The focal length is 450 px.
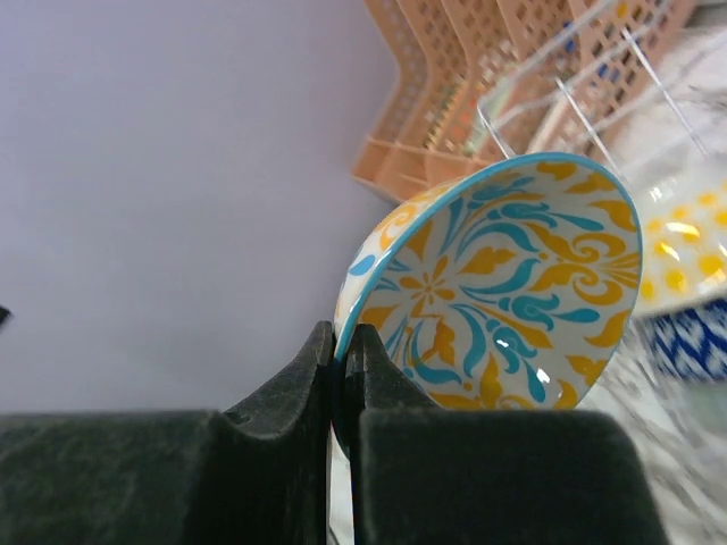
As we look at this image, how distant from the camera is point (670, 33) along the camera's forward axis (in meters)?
0.452

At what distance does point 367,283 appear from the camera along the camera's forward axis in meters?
0.121

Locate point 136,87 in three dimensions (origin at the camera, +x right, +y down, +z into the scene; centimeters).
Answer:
(-27.1, -22.1, 52.4)

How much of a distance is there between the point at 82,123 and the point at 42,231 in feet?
0.450

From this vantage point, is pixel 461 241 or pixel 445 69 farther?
pixel 445 69

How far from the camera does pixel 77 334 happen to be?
1.919ft

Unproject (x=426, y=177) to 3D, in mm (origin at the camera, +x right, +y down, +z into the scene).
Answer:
(86, -137, 633)

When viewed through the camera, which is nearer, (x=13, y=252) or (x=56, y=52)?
(x=56, y=52)

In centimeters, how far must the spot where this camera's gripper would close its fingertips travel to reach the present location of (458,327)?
6.7

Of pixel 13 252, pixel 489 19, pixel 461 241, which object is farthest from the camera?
pixel 489 19

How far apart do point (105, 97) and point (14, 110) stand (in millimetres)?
90

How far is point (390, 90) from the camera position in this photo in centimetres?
67.5

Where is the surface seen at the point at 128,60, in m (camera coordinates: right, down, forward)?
(-0.274, -0.247, 0.512)

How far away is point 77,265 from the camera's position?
0.557m

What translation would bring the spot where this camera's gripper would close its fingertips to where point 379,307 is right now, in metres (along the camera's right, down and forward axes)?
(0.012, -0.006, 0.020)

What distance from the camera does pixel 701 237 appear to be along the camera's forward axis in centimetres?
37.2

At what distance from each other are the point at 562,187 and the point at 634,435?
0.979 feet

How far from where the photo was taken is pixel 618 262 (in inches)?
7.07

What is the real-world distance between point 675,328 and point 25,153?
0.676 meters

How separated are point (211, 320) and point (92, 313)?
0.511ft

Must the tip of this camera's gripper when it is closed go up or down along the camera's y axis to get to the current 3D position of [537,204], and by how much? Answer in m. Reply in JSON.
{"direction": "up", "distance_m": 0.045}

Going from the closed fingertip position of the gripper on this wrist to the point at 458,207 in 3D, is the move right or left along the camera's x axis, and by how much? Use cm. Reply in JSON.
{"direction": "right", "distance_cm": 4.1}

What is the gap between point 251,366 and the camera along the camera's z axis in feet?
2.385

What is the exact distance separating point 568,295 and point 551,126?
366 millimetres

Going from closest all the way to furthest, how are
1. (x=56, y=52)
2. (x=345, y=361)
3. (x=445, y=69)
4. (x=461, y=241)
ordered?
(x=345, y=361) < (x=461, y=241) < (x=56, y=52) < (x=445, y=69)

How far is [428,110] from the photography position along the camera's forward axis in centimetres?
70.8
